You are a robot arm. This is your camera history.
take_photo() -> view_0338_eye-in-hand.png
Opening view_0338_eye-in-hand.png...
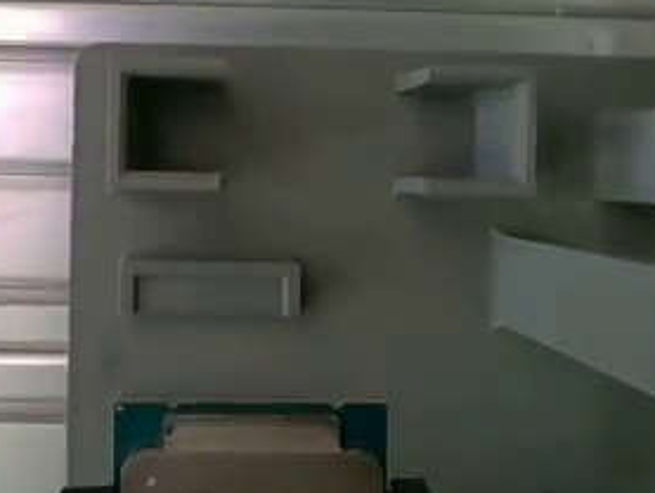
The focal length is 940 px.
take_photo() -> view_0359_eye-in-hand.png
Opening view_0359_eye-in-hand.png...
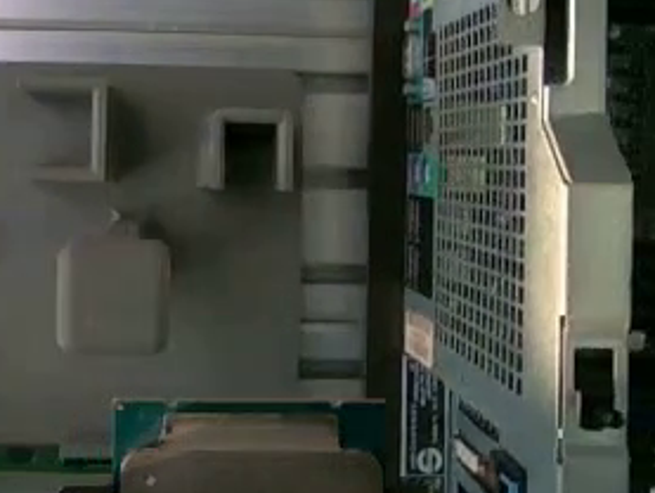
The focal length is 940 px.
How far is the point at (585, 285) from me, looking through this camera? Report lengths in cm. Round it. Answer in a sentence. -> The distance from the camera to the point at (585, 285) is 24 cm.
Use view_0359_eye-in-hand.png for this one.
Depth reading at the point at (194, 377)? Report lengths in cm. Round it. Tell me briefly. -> The point at (194, 377) is at a depth of 39 cm.
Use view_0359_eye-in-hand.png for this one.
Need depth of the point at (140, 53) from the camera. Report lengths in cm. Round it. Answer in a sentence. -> Relative to the camera, the point at (140, 53) sits at a depth of 38 cm.
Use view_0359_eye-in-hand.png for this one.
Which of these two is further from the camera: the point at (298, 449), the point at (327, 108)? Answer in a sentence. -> As for the point at (298, 449) and the point at (327, 108), the farther away is the point at (327, 108).
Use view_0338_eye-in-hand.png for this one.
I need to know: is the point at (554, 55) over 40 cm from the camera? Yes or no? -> No.
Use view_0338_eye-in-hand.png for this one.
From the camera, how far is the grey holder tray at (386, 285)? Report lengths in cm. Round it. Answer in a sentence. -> Looking through the camera, the grey holder tray at (386, 285) is about 32 cm away.
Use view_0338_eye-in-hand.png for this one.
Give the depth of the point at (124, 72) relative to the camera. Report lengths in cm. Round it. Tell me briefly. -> The point at (124, 72) sits 27 cm from the camera.
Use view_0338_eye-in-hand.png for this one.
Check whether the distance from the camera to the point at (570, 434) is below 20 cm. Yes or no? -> No.
